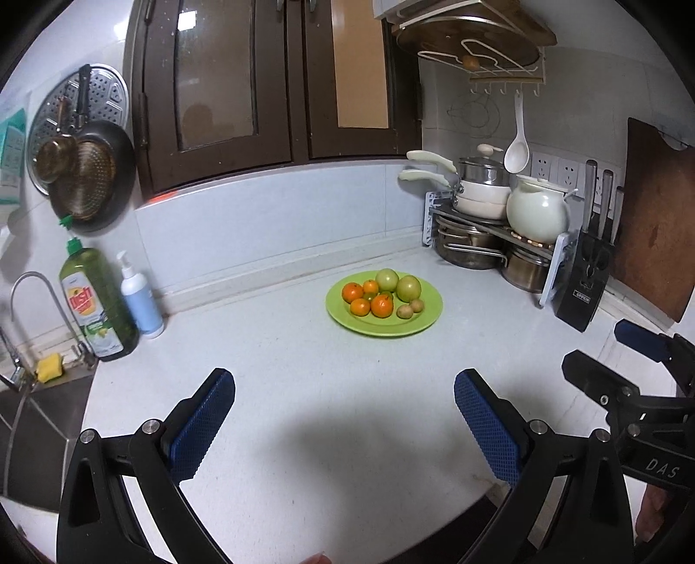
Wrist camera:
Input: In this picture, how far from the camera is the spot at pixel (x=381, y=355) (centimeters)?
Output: about 40.6 centimeters
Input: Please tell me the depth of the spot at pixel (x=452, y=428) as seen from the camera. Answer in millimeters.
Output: about 283 millimeters
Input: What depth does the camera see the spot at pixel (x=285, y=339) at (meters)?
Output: about 0.450 meters
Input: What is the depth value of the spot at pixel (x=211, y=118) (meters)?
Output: about 0.456 meters
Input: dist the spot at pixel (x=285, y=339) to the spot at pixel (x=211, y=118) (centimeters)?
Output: about 52.0 centimeters
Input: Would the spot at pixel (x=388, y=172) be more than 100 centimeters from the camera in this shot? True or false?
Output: false
